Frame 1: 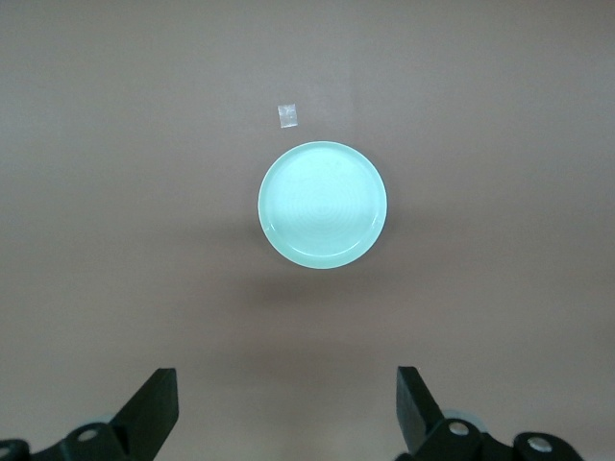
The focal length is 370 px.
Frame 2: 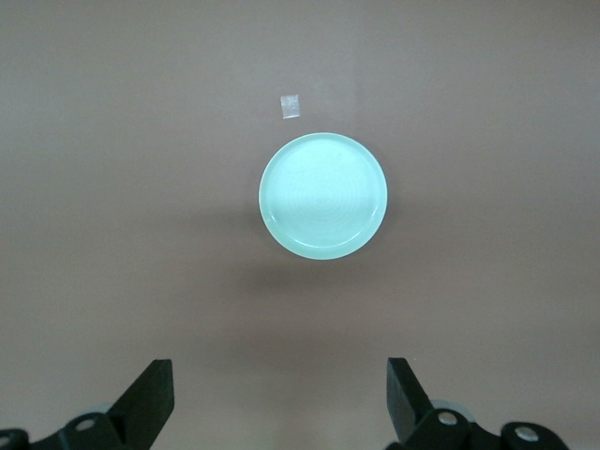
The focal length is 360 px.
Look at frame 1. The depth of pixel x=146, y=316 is 59 cm.
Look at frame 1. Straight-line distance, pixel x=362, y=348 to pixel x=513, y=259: 27 cm.
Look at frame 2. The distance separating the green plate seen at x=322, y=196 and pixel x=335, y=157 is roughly 6 cm.
